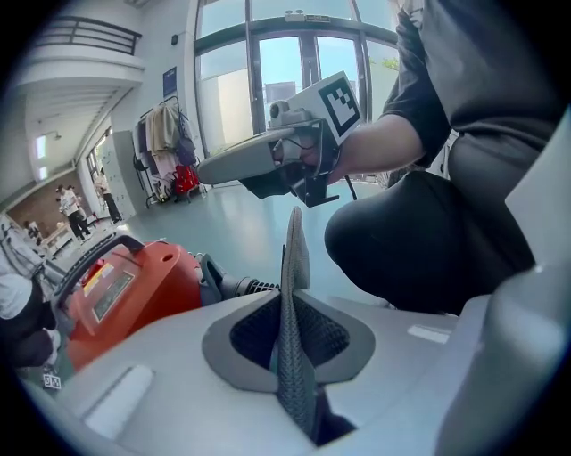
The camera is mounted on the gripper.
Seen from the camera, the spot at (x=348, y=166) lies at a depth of 7.2 in.
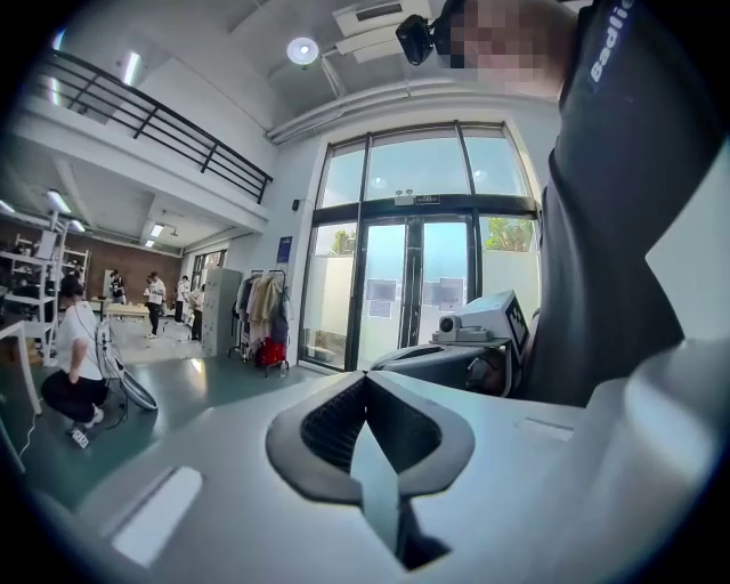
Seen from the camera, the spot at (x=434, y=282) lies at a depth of 84.5 in.
